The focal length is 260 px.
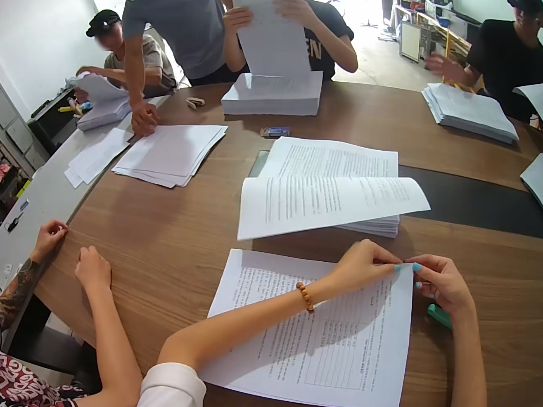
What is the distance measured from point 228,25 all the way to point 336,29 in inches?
14.95

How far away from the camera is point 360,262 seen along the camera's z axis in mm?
314

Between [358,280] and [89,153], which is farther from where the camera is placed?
[89,153]

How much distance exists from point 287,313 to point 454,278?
24.9 cm

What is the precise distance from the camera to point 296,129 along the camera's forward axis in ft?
2.236

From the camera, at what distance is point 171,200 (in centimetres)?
58.1

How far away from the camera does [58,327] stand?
952 millimetres

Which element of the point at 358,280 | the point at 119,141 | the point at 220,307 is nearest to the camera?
the point at 358,280

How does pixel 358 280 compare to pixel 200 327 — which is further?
pixel 358 280

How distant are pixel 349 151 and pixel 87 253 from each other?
0.629m

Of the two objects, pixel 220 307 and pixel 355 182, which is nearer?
pixel 220 307

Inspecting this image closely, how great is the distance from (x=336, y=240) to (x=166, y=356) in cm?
33.8

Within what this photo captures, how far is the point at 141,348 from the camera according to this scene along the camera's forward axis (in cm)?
36.0

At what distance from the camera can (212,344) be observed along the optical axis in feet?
0.891

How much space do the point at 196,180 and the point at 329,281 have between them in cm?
42.6

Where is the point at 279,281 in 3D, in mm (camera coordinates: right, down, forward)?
(14, 117, 374)

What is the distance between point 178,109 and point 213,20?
49.0 centimetres

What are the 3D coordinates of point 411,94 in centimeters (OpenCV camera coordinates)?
(52.2, -38.9, 76.2)

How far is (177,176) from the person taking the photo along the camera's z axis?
0.620 m

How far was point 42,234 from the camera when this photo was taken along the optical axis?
1.620 ft

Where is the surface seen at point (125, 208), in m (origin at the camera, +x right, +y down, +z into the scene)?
(-0.378, 0.011, 0.586)

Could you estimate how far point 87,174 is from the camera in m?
0.718

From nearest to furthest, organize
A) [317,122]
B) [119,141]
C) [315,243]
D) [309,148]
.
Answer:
[315,243]
[309,148]
[317,122]
[119,141]
